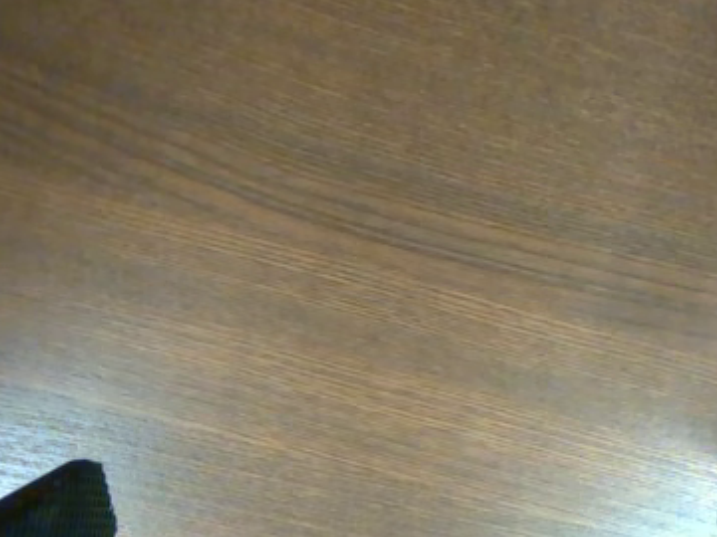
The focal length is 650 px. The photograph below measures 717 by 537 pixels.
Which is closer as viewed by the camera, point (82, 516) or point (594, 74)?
point (82, 516)

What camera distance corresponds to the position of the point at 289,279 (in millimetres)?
304

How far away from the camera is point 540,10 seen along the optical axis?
11.01 inches

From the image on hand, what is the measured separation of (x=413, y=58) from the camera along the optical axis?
287 mm

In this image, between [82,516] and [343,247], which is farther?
[343,247]

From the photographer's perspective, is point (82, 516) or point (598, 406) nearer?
point (82, 516)

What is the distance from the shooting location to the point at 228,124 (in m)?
0.297

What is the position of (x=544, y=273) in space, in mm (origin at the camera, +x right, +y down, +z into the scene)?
(87, 2, 294)

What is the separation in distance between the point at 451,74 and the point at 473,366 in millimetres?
135

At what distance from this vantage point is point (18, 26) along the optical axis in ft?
0.981

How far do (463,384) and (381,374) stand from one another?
0.039 metres

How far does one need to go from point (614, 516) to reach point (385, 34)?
0.253 m

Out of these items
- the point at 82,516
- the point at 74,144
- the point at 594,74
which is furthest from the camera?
the point at 74,144

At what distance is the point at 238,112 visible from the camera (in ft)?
0.971

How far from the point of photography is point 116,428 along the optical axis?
319mm

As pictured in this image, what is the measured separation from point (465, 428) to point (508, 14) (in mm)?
192

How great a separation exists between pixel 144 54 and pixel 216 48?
0.032 m

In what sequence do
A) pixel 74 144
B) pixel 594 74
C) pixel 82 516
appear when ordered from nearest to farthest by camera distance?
1. pixel 82 516
2. pixel 594 74
3. pixel 74 144

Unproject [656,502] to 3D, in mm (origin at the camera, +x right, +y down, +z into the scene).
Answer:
(146, 115, 303)

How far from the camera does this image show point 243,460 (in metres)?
0.316

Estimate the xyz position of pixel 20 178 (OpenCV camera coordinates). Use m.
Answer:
(-0.151, -0.041, 0.307)

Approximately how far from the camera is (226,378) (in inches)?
12.28

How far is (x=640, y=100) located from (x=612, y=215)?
5.4 centimetres
